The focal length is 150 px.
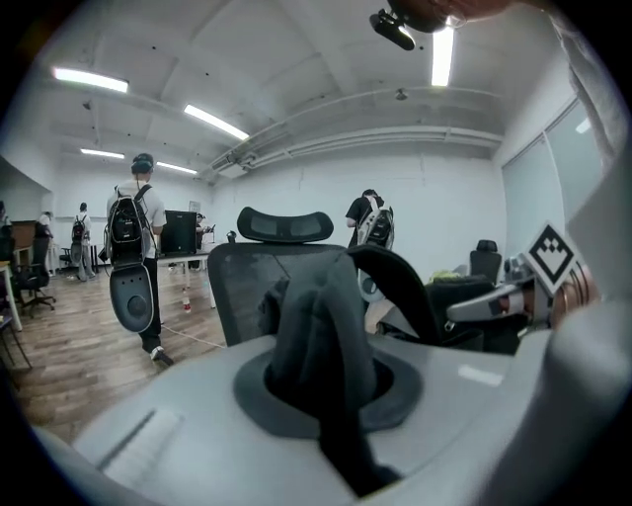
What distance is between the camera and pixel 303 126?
108.39 inches

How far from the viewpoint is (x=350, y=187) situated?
8.798ft

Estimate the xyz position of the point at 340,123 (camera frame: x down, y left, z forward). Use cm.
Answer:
(-271.5, -45.0, 254.1)

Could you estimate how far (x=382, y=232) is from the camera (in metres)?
1.32

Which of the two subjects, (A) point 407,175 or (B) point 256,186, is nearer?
(A) point 407,175

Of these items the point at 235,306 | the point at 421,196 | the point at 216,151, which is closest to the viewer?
the point at 235,306

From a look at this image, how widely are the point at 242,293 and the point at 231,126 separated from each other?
294.6 cm

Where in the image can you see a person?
(153,208)

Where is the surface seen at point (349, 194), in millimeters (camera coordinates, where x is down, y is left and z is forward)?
(-1100, -576, 2696)

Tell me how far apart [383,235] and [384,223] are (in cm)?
11.2

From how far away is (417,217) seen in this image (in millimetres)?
2212

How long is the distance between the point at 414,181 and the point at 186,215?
3353mm

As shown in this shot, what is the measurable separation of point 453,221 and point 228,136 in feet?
16.70

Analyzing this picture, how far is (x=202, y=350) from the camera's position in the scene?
36.20 inches

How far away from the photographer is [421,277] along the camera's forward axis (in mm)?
2200

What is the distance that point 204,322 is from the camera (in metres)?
1.31

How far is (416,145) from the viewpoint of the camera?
6.843 ft

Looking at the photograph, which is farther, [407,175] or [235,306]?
[407,175]
